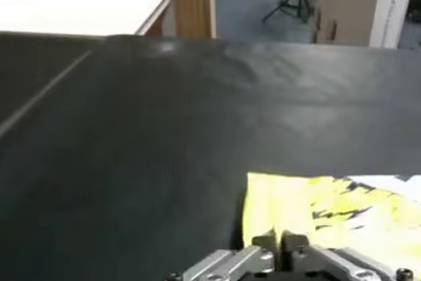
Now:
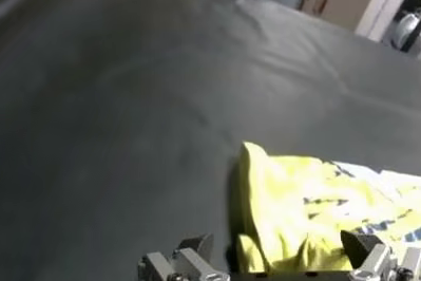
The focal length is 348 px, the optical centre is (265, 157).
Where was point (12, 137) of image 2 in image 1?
[22, 220]
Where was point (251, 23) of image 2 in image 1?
[240, 68]
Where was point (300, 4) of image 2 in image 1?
[314, 38]
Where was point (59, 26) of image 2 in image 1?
[65, 118]
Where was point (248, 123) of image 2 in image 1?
[239, 158]
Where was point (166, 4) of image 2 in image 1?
[159, 74]
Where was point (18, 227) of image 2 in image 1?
out of view
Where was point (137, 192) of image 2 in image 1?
[130, 245]
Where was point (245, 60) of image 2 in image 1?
[235, 102]
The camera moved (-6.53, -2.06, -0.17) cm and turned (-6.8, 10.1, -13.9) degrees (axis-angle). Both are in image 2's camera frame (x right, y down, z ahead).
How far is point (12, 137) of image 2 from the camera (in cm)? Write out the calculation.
Match in image 1: (22, 220)
Lens distortion: small
Without the rotation = (22, 220) rotated by (6.8, -10.1, 13.9) degrees = (-86, 108)
Parallax in x = -86 - 12 = -98 px
Pixels from centre = -86 - 265 = -351 px
Depth = (focal length * move right - pixels from centre * move ahead) / parallax = (348 * (-6.53) - (-351) * (-0.17)) / (-98) = (-2272.44 - 59.67) / (-98) = -2332.11 / (-98) = 23.8 cm
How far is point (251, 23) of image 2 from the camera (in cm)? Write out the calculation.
Match in image 1: (240, 68)
Lens distortion: small
Without the rotation = (240, 68) rotated by (6.8, -10.1, 13.9) degrees = (204, 9)
Parallax in x = 204 - 251 = -47 px
Pixels from centre = 204 - 265 = -61 px
Depth = (focal length * move right - pixels from centre * move ahead) / parallax = (348 * (-6.53) - (-61) * (-0.17)) / (-47) = (-2272.44 - 10.37) / (-47) = -2282.81 / (-47) = 48.6 cm
